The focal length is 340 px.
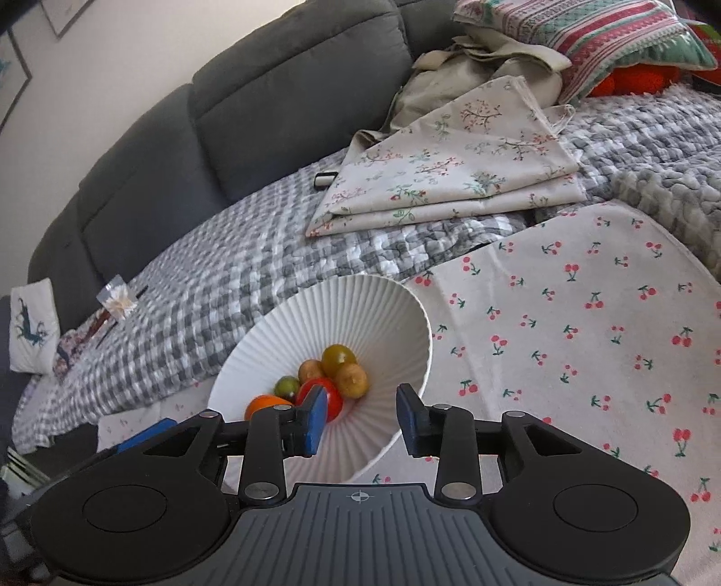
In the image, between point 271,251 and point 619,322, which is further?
point 271,251

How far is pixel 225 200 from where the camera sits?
2.681ft

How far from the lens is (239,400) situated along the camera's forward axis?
0.295m

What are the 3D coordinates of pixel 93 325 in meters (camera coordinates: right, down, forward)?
(-0.848, 0.042, 0.811)

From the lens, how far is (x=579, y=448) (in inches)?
2.49

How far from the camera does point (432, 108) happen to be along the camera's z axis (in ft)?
1.485

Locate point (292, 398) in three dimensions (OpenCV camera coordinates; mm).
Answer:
(-59, 73, 272)

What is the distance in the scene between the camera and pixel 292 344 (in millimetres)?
328

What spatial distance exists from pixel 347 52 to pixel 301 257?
562 millimetres

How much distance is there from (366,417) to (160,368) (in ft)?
1.067

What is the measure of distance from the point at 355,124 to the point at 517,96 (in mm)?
413

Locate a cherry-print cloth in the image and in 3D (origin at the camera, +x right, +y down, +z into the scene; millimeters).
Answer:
(585, 316), at (164, 3, 208)

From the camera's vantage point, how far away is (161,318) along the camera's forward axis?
429 millimetres

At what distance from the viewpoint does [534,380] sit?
0.674 feet

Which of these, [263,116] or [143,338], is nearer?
[143,338]

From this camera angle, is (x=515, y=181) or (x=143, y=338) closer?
(x=515, y=181)

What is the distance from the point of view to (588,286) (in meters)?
0.217

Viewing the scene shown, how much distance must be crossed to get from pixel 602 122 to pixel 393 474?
0.452 metres
